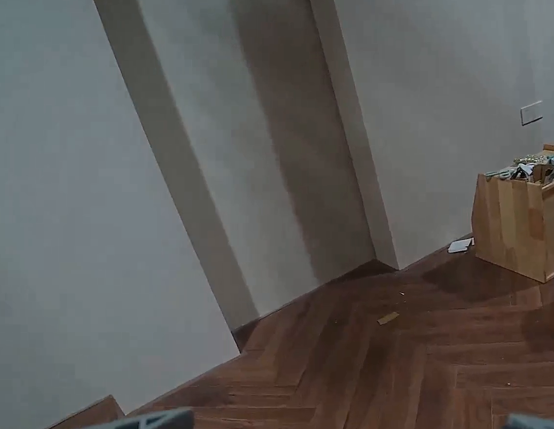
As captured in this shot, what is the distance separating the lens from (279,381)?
1605 millimetres

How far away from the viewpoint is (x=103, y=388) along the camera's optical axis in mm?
1864

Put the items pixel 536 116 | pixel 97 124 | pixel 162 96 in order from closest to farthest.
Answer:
pixel 97 124 < pixel 162 96 < pixel 536 116

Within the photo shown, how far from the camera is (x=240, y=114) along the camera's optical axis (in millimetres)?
1905

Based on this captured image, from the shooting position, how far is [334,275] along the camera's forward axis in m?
2.18

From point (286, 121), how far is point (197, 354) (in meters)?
0.98

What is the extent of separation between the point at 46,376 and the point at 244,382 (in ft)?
2.52

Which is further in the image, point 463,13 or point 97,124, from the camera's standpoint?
point 463,13

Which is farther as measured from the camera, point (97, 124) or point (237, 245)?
point (237, 245)

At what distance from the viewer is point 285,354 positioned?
175.1 cm

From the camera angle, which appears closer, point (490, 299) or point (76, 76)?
point (76, 76)

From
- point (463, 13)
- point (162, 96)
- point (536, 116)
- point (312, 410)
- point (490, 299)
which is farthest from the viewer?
point (536, 116)

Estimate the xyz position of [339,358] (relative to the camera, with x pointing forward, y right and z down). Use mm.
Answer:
(1618, 211, 500)

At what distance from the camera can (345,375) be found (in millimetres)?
1516

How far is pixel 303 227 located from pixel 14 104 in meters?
1.15

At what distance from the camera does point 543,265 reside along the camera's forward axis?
5.240ft

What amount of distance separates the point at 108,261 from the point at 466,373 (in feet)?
3.98

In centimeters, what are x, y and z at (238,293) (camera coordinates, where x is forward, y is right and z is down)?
(202.0, -17.2, 32.7)

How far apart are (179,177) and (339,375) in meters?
0.94

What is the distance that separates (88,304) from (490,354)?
1.33 m

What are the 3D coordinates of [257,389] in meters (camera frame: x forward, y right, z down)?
(1.604, -0.080, 0.602)

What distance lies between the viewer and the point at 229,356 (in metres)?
1.84

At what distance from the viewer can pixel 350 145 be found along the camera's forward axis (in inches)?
81.21
